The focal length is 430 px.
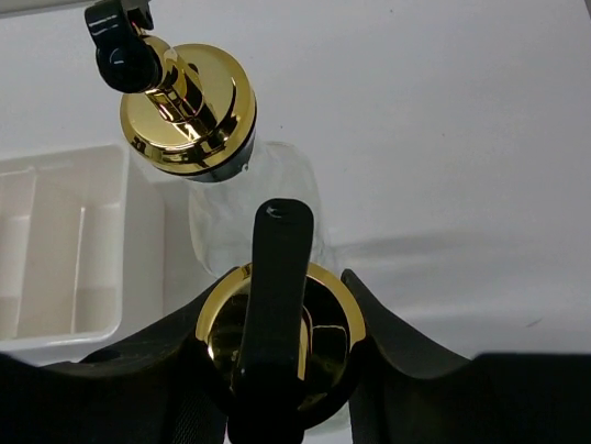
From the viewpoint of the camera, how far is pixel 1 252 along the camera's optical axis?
1.302 ft

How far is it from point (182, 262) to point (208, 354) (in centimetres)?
29.3

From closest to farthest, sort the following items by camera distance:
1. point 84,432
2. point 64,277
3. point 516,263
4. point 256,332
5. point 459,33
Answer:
point 84,432
point 256,332
point 516,263
point 64,277
point 459,33

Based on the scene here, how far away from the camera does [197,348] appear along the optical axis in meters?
0.086

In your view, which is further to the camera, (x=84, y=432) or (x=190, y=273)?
(x=190, y=273)

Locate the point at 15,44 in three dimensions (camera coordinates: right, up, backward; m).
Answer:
(-0.310, 0.197, -0.483)

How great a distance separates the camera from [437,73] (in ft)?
1.308

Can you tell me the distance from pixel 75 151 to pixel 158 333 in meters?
0.273

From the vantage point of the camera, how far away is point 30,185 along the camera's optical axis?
14.08 inches

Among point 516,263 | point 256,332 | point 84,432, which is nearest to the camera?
point 84,432

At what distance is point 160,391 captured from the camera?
66mm

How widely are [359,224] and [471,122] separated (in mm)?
138

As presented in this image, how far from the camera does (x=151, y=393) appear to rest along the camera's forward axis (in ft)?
0.203

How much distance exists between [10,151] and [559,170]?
515mm

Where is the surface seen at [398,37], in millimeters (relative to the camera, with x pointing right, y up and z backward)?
(100, 180, -417)

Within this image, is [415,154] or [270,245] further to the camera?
[415,154]

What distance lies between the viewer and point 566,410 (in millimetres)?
31

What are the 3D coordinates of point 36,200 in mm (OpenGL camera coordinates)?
(-200, 17, -337)

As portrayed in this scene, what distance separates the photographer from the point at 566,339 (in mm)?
312

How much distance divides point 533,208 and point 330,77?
0.711ft

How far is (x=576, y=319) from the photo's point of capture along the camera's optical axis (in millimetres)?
315

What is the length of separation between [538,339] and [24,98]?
21.00 inches

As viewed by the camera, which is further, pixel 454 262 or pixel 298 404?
pixel 454 262
